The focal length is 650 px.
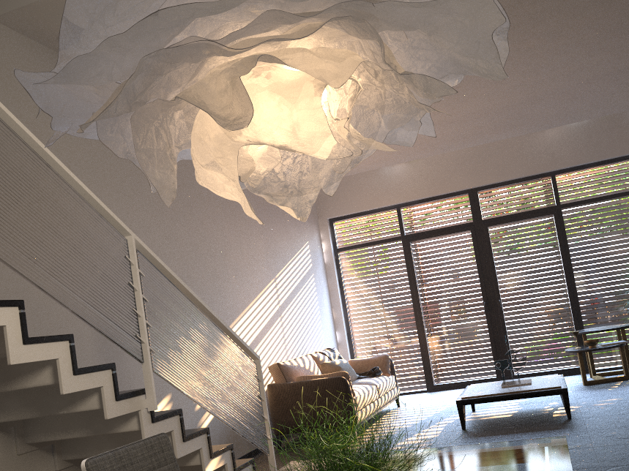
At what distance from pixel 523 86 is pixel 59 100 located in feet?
20.9

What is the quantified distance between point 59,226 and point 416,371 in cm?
752

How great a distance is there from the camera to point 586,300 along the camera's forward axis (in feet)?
29.9

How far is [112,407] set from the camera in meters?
3.31

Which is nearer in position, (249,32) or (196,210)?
(249,32)

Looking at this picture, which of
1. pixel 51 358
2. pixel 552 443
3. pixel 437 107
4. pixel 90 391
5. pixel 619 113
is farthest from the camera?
pixel 619 113

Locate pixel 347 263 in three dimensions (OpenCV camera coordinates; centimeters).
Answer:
(53, 45, 1031)

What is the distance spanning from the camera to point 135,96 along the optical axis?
1356mm

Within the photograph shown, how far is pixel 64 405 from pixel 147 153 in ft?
7.84

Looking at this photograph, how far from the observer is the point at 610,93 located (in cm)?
779

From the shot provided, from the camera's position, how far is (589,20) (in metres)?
5.62

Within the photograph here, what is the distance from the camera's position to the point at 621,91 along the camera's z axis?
778cm

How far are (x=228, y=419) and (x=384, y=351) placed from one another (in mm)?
5934

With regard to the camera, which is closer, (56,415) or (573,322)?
(56,415)

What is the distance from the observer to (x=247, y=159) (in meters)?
1.62

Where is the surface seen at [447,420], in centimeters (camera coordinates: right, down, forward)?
(145, 202, 694)

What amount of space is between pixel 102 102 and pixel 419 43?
2.41 ft

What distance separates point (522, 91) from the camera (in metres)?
7.22

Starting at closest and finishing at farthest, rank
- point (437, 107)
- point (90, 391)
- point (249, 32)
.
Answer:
point (249, 32)
point (90, 391)
point (437, 107)

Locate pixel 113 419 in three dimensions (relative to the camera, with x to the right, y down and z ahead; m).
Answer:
(-1.15, 1.05, 3.64)

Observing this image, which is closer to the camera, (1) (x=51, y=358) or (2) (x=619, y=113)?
(1) (x=51, y=358)

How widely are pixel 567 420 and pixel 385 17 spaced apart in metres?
5.52

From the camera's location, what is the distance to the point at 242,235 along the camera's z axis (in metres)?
7.47
